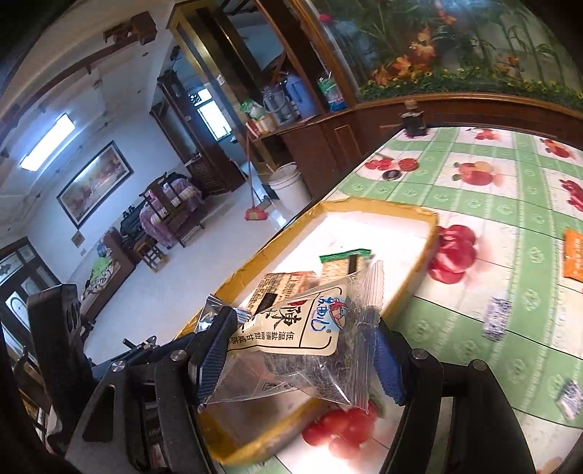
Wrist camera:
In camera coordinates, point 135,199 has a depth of 382.8 centimetres.
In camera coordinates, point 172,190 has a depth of 263.8 centimetres.
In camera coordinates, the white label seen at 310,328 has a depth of 8.8 centimetres.
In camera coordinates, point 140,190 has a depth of 386.2 centimetres.
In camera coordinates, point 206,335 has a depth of 8.5 centimetres.
